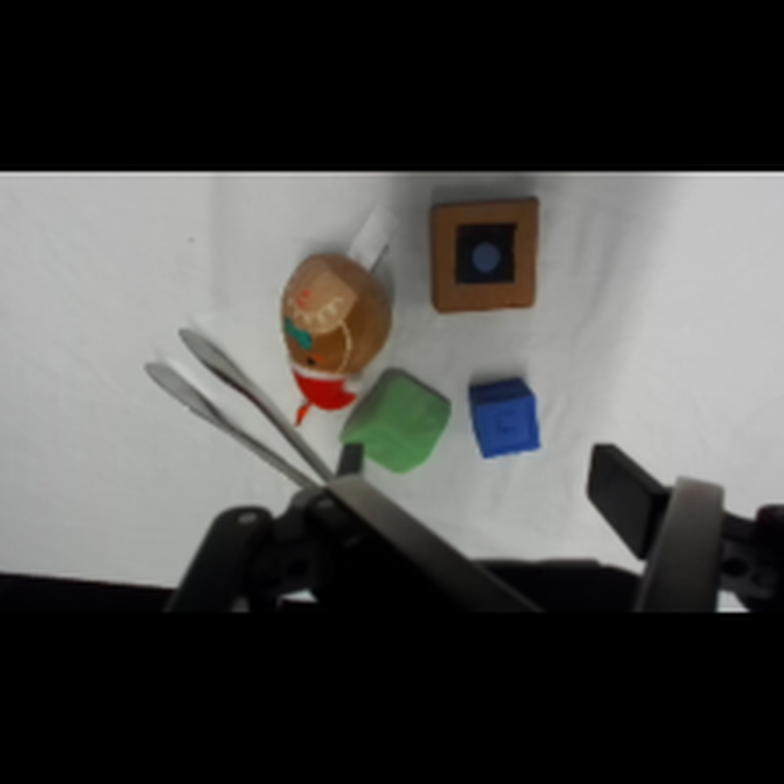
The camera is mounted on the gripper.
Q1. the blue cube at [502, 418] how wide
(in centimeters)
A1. Around 5.9 cm, I'd say.

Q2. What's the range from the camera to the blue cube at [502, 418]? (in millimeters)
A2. Depth: 399 mm.

